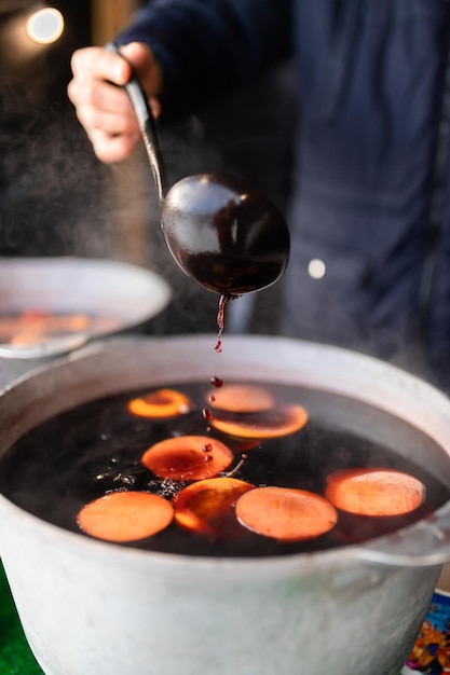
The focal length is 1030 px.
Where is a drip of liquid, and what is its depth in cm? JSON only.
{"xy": [220, 322], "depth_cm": 79.4}
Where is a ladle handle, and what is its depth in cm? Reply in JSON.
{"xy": [146, 127], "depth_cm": 84.9}
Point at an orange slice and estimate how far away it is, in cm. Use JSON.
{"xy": [286, 513], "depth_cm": 71.5}
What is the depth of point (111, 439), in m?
0.83
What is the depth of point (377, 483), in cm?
76.5
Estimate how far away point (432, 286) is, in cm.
107.4
